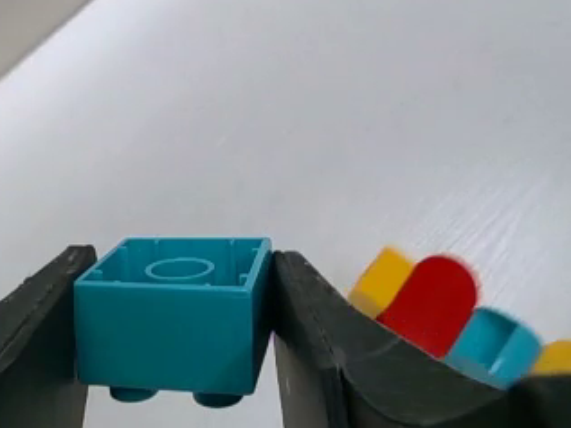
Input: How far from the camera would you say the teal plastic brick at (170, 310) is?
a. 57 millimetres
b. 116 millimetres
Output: b
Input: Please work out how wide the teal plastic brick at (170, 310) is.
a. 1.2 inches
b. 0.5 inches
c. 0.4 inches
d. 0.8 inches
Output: a
